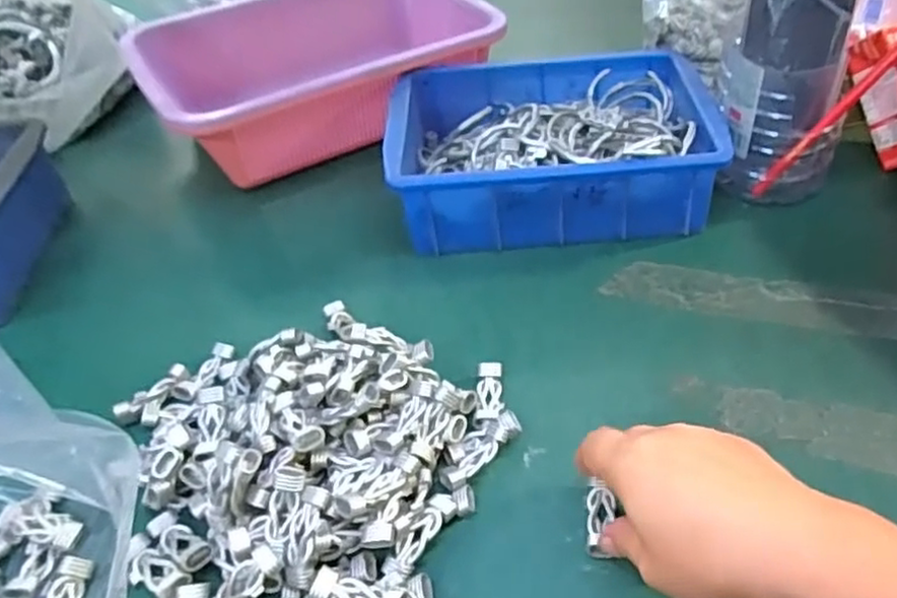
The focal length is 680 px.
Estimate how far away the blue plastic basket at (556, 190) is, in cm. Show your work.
Opposite edges: (383, 170), (732, 141)
True span ~ 28.0 cm
Apparent span = sqrt((732 - 383)**2 + (170 - 141)**2) = 350 px
Distance from the camera = focal length * true span / apparent span = 680 * 28.0 / 350 = 54.4 cm
